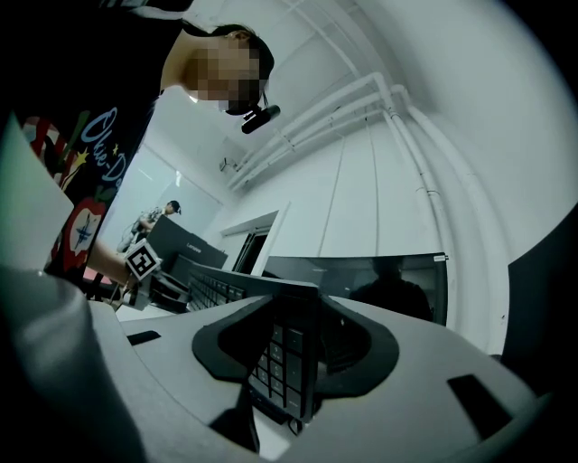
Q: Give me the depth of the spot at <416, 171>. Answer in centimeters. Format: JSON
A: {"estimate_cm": 46.6}
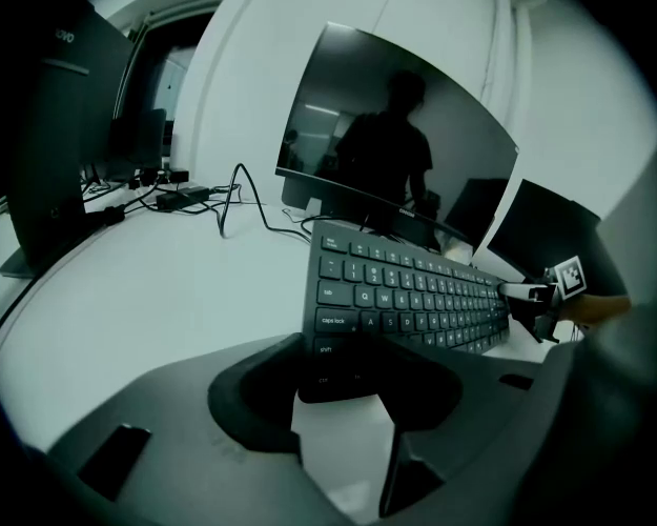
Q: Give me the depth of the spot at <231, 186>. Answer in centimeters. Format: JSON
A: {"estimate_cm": 21.9}
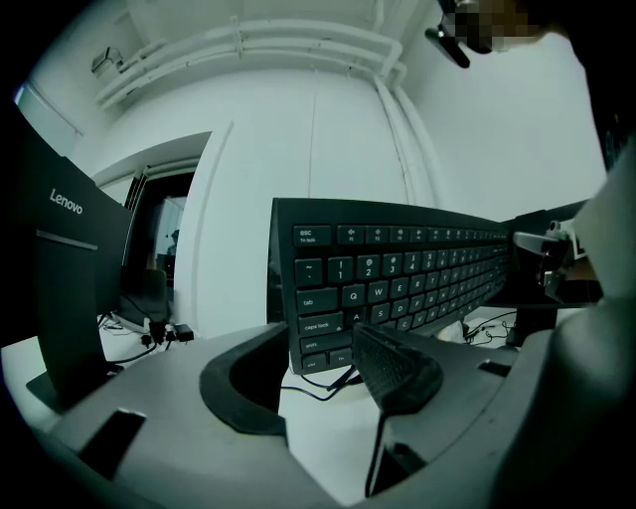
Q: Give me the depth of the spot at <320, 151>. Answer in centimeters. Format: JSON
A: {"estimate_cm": 67.2}
